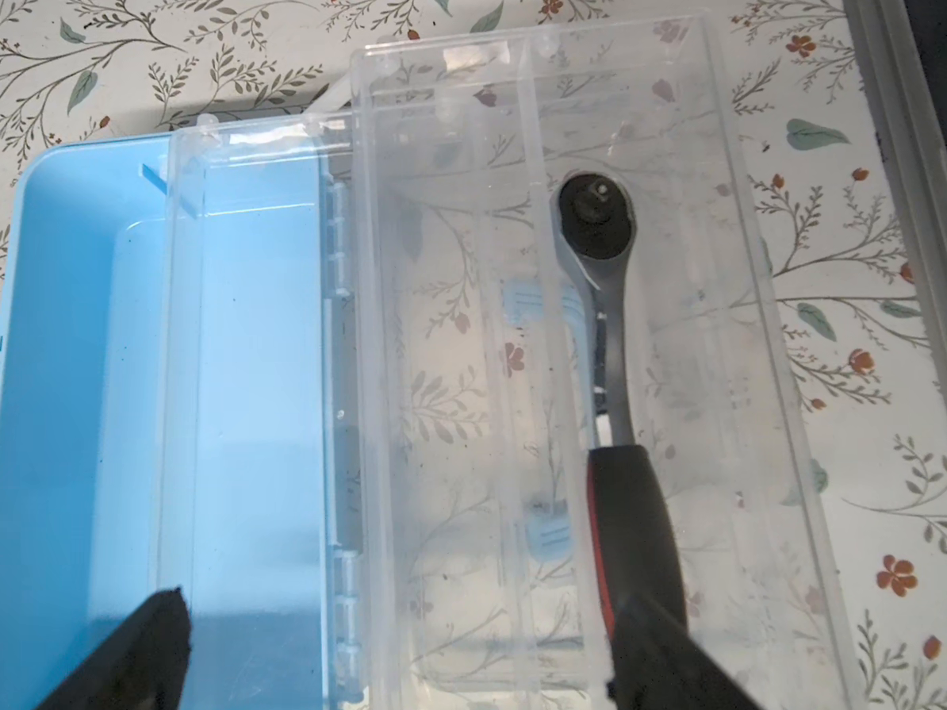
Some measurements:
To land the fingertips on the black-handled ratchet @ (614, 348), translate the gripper 6.8 cm right, 0.6 cm up and 8.1 cm forward.
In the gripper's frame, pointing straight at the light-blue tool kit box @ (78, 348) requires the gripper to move down.
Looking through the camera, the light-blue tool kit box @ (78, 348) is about 28.8 cm away.
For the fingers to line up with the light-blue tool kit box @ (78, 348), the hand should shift 16.9 cm left.
